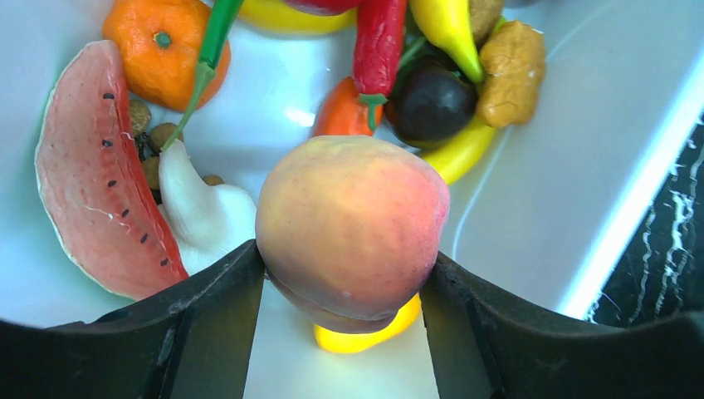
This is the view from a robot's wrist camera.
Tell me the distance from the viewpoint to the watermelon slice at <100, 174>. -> From where the picture was taken, the watermelon slice at <100, 174> is about 19.5 cm away.
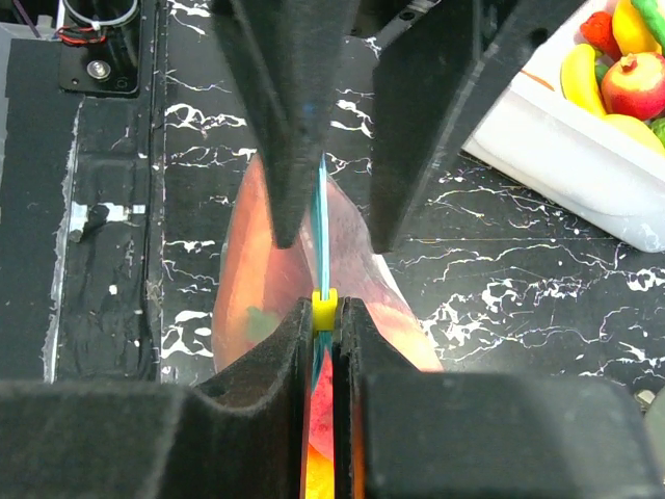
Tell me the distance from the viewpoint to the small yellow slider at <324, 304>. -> From where the picture was taken, the small yellow slider at <324, 304> is about 13.7 cm away.
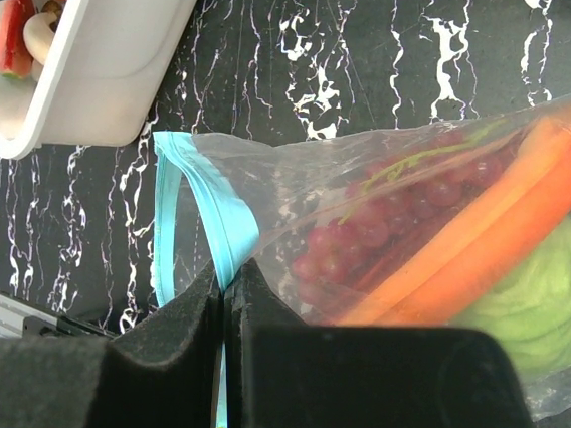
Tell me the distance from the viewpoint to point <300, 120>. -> From where the picture was taken, point <300, 120> is about 39.3 cm away.
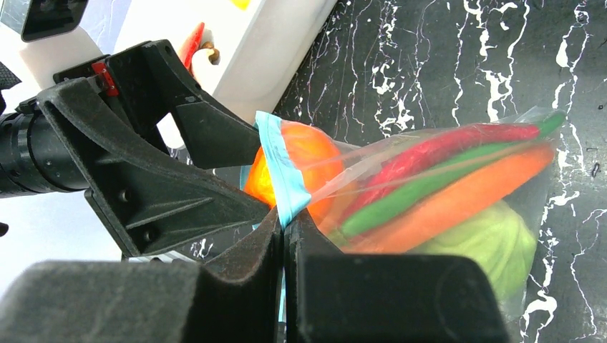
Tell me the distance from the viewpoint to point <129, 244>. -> From where the picture was taken, point <129, 244> is about 17.2 cm away.
